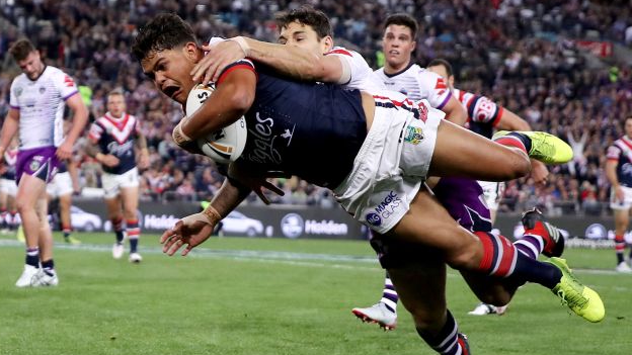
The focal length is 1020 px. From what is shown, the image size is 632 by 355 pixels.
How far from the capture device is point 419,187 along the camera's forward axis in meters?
5.55

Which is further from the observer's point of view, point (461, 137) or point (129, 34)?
point (129, 34)

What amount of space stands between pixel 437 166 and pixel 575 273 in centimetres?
1104

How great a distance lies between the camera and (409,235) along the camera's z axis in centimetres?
541

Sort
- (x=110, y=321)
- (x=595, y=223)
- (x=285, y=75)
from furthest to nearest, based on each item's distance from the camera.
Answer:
(x=595, y=223) → (x=110, y=321) → (x=285, y=75)

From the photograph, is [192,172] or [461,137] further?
[192,172]

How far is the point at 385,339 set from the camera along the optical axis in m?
8.44

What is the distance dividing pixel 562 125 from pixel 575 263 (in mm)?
14382

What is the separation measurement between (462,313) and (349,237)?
49.4 ft

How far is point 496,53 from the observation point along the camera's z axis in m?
37.6

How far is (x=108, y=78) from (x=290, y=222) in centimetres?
911

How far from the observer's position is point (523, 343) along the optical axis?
328 inches

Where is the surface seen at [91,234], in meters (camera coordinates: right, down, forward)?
(-5.39, 1.36, 24.70)

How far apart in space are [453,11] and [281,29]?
34284 mm

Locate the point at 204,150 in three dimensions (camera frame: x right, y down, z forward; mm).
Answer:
(-552, -135, 5065)

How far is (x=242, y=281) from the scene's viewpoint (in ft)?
44.7

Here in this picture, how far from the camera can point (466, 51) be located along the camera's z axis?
122 ft

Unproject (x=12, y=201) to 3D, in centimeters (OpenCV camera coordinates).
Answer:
(-735, 59, 2494)

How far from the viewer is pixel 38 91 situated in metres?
12.1

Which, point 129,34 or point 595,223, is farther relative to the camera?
point 129,34

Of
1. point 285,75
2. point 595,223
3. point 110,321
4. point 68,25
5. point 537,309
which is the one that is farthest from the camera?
point 68,25

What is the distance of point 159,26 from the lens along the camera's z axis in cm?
518

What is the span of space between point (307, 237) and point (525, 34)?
59.6ft
